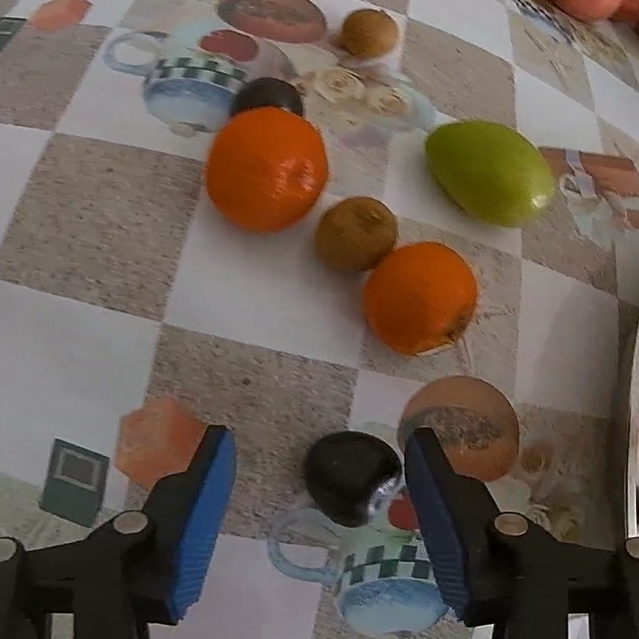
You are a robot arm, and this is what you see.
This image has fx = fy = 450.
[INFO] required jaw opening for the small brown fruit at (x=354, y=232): 1.1in
